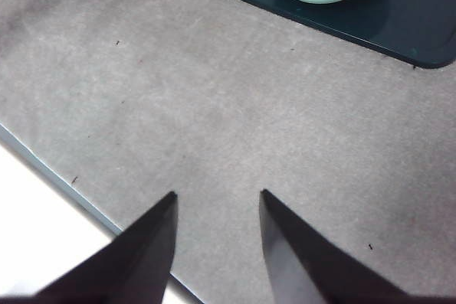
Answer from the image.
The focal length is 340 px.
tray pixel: (418,21)
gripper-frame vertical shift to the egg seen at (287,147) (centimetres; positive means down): No egg visible.
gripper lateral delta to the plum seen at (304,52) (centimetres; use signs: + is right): No plum in view.
